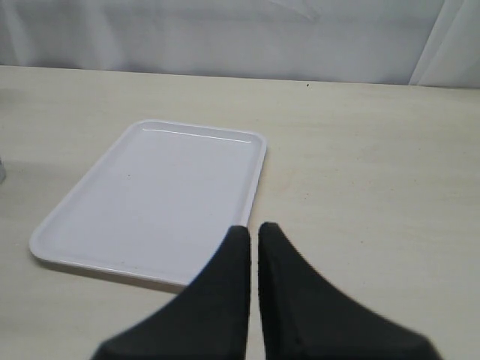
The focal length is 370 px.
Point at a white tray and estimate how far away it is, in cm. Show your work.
Location: (151, 213)
Edges: (77, 184), (248, 214)
Span in pixels = sqrt((248 - 77)^2 + (214 - 184)^2) = 174 px
Physical span ≈ 19.5 cm
Depth = focal length * physical span / span in pixels = 370 * 19.5 / 174 = 41.5 cm
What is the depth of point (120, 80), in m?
0.67
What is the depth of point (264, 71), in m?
0.69
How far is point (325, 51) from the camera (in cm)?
65.3
